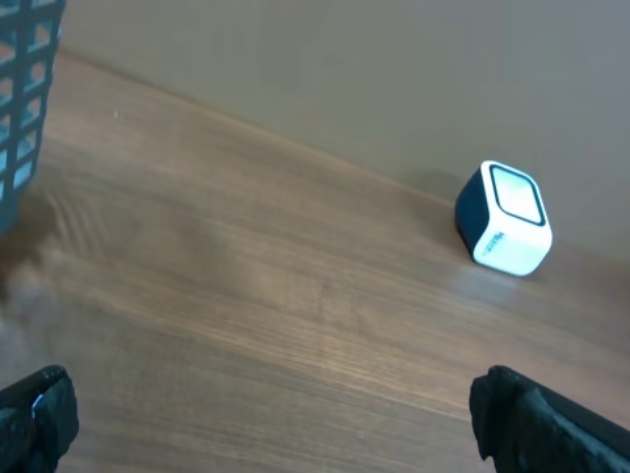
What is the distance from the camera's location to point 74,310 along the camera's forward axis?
25.8cm

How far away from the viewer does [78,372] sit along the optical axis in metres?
0.230

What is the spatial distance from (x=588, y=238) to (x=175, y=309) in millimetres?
672

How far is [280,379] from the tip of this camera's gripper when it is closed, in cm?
20.1

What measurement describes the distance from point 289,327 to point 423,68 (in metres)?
0.394

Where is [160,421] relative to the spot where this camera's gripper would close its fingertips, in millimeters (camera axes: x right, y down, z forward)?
(-77, 69, 135)

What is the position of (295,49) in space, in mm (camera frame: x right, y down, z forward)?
(-25, -236, 536)

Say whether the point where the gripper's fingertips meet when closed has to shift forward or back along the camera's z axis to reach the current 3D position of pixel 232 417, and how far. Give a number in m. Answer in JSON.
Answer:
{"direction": "forward", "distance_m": 0.155}

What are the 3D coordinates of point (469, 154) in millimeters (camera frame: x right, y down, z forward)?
(216, -116, 619)

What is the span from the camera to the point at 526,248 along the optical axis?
0.521m

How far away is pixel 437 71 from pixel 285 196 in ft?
0.861

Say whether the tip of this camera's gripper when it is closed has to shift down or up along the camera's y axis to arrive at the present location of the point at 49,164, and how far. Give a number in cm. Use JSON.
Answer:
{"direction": "up", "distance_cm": 9.7}

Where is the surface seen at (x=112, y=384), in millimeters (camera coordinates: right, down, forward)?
(-116, 84, 233)

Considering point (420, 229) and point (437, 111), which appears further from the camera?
point (437, 111)

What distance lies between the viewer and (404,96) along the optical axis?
57.1 cm

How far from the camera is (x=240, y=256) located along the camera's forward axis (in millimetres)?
365

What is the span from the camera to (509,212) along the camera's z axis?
0.521 metres

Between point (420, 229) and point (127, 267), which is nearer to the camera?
point (127, 267)

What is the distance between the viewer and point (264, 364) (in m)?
0.288

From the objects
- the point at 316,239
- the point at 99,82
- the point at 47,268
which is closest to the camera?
the point at 47,268

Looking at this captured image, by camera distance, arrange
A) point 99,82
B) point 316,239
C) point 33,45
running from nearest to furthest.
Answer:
point 33,45 → point 316,239 → point 99,82

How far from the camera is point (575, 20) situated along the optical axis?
1.706ft

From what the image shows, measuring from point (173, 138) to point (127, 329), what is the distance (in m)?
0.277

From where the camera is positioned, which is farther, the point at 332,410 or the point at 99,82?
the point at 99,82

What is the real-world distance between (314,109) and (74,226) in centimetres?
36.4

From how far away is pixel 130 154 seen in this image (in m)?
0.419

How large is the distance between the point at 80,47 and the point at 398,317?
51.6 centimetres
